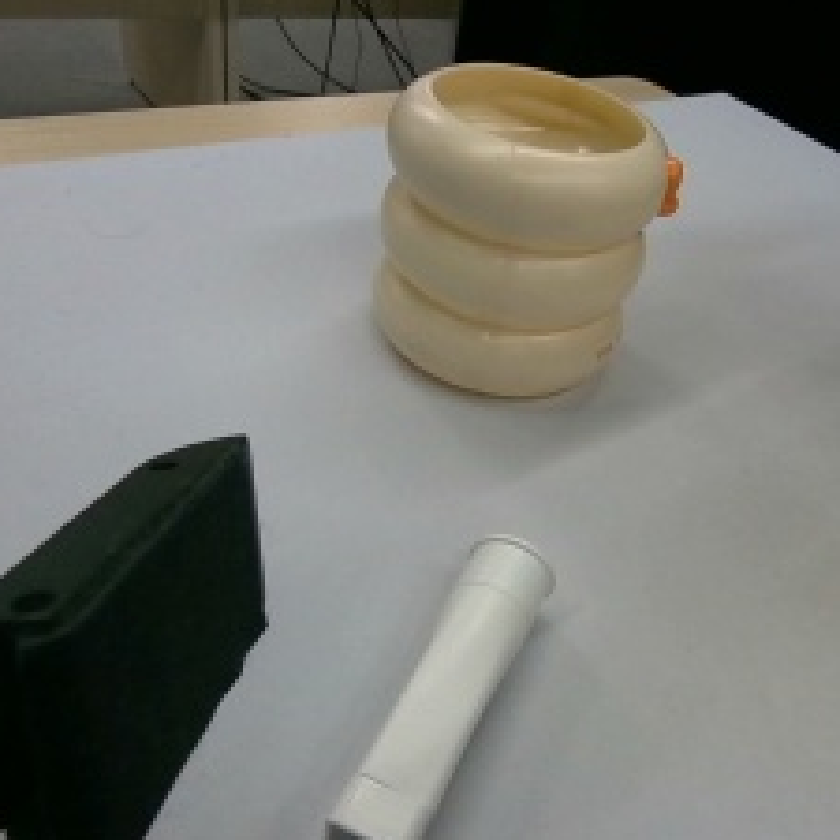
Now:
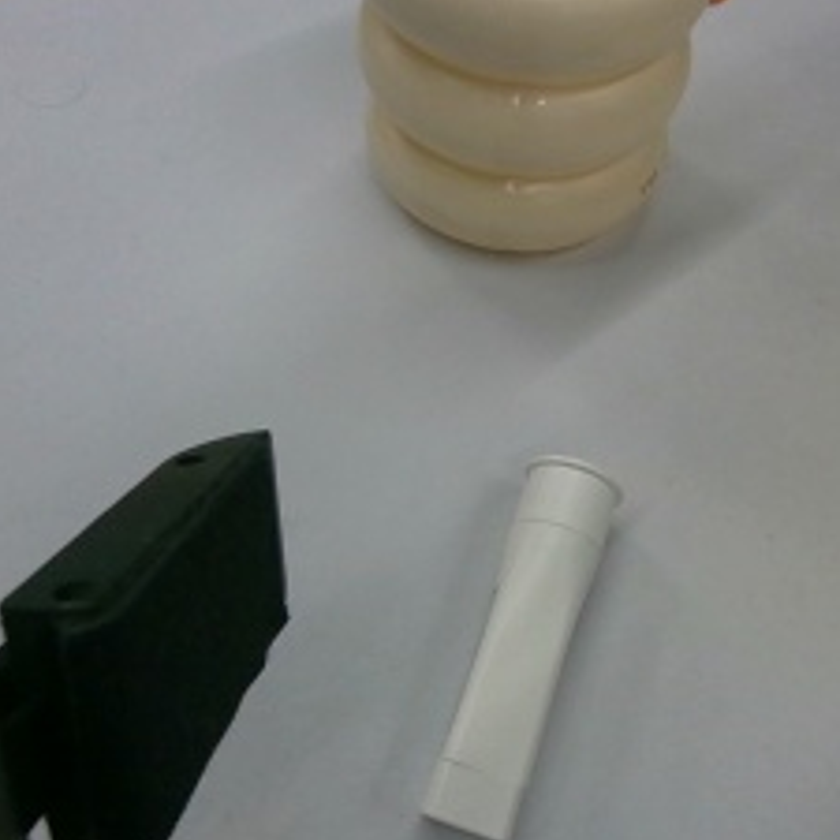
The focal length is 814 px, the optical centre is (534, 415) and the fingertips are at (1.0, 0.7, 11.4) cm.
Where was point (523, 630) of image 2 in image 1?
[452, 673]
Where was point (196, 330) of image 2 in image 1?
[195, 412]
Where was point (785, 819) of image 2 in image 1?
out of view
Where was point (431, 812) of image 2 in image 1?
[340, 821]
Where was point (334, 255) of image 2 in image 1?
[328, 376]
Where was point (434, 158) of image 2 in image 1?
[428, 303]
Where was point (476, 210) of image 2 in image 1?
[457, 350]
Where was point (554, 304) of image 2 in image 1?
[515, 438]
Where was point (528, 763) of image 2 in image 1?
[438, 791]
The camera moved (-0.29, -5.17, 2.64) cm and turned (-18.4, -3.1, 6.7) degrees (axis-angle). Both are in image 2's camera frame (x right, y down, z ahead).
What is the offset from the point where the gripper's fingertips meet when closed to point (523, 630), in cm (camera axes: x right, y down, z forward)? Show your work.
Match in image 1: (452, 673)
Lens distortion: small
Corrected for the turn = (452, 673) rotated by (18.4, 3.1, -6.7) degrees = (514, 408)
Shift in y = 408 - 630 = -222 px
Pixels from centre = 408 - 415 = -7 px
Depth = (focal length × move down - pixels from centre × move ahead) / shift = (814 × (-5.17) - (-7) × 2.64) / (-222) = (-4208.38 - (-18.48)) / (-222) = -4189.9 / (-222) = 18.9 cm
Right of the camera = (x - centre x) × depth / focal length = (523 - 534) × 18.9 / 814 = -0.3 cm
Down from the camera = (y - centre y) × depth / focal length = (630 - 415) × 18.9 / 814 = 5.0 cm
Offset = (right, down, depth) - fingertips = (-0.3, 5.0, 18.9) - (1.0, 0.7, 11.4) = (-1.3, 4.3, 7.5) cm
Would closing now pinch that exact spot? no
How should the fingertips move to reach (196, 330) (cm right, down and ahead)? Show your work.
Match in image 1: (195, 412)
Lens distortion: small
Corrected for the turn = (195, 412) rotated by (18.4, 3.1, -6.7) degrees = (218, 184)
Shift in y = 184 - 330 = -146 px
Pixels from centre = 184 - 415 = -231 px
Depth = (focal length × move down - pixels from centre × move ahead) / shift = (814 × (-5.17) - (-231) × 2.64) / (-146) = (-4208.38 - (-609.84)) / (-146) = -3598.54 / (-146) = 24.6 cm
Right of the camera = (x - centre x) × depth / focal length = (196 - 534) × 24.6 / 814 = -10.2 cm
Down from the camera = (y - centre y) × depth / focal length = (330 - 415) × 24.6 / 814 = -2.6 cm
Offset = (right, down, depth) - fingertips = (-10.2, -2.6, 24.6) - (1.0, 0.7, 11.4) = (-11.2, -3.3, 13.2) cm
Would closing now pinch that exact spot? no
